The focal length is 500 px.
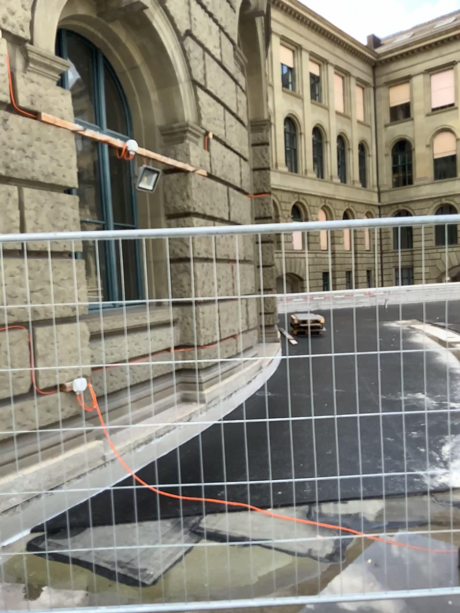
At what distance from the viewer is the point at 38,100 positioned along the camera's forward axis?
373 centimetres

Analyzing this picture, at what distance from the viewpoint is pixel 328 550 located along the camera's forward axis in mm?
3092

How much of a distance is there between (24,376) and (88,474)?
98 centimetres

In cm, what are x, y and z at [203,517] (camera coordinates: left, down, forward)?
(20, 152, 361)

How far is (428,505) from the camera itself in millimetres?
3484

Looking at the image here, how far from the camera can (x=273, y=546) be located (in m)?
3.18

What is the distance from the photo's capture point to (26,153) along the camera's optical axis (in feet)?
11.9

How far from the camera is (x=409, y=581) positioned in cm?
281

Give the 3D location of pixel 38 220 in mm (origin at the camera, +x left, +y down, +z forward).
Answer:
(1425, -625, 3734)

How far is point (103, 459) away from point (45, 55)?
3150 millimetres

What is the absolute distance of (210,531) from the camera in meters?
3.40

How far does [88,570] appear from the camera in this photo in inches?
119

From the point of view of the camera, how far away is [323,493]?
3.78 meters

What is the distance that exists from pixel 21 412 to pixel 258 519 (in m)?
1.82

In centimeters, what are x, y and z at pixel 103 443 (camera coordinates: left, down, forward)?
(103, 112, 407)
